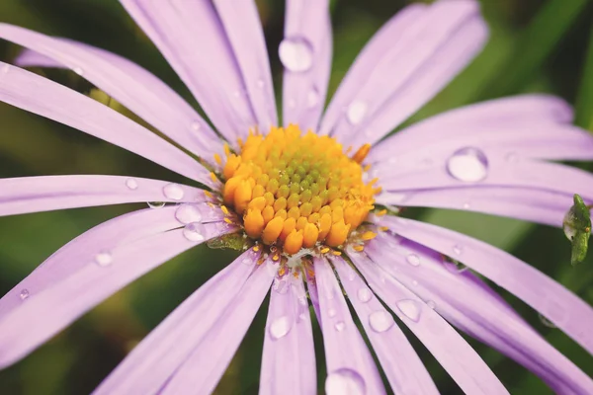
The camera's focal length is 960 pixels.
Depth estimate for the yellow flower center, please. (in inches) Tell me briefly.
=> The camera sees the yellow flower center at a depth of 3 in.
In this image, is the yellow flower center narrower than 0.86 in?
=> yes
